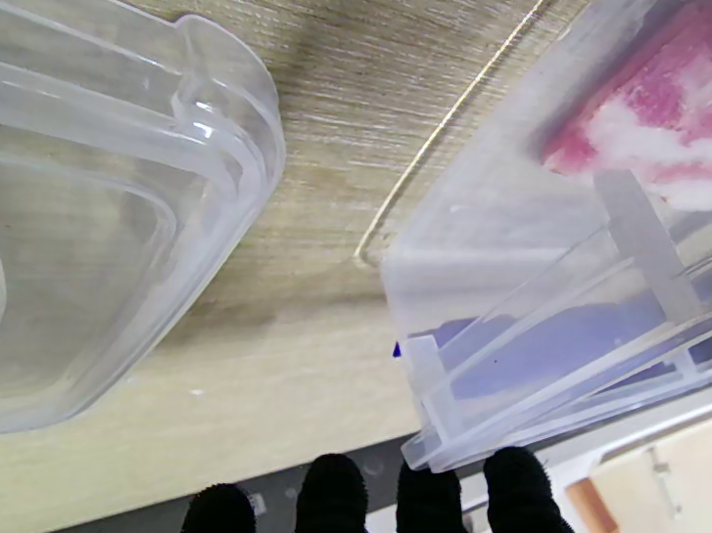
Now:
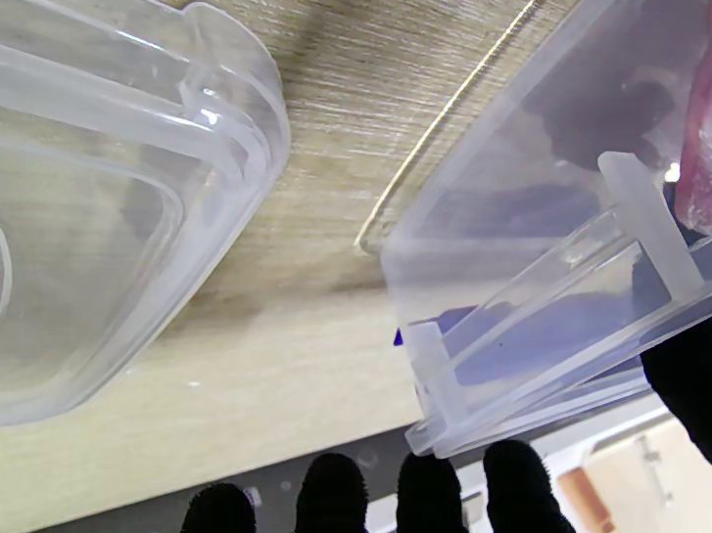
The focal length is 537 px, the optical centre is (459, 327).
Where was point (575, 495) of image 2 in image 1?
[582, 506]
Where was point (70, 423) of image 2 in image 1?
[72, 430]
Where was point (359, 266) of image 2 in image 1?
[361, 277]
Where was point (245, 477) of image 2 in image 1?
[250, 484]
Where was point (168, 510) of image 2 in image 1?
[172, 514]
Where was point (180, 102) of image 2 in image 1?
[173, 115]
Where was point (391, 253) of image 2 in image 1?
[391, 264]
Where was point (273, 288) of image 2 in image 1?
[274, 299]
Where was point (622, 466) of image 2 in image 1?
[630, 477]
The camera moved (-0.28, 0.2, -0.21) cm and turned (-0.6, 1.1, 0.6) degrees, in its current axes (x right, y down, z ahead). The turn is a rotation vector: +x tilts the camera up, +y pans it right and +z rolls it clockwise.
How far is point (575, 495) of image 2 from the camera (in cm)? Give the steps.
Same point in image 1: (582, 506)
Lens distortion: small
With the camera's turn undone = (582, 506) rotated by (0.6, -1.1, -0.6) degrees = (573, 498)
Shift in y = 498 - 495 = 3 px, too small to triangulate
Depth: about 68.8 cm
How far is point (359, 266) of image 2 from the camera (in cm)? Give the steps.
Same point in image 1: (361, 277)
Lens distortion: small
With the camera's turn undone = (361, 277) rotated by (0.6, -1.1, -0.6) degrees = (350, 272)
Shift in x = 350 - 359 = -9 px, too small to triangulate
Depth: about 18.3 cm
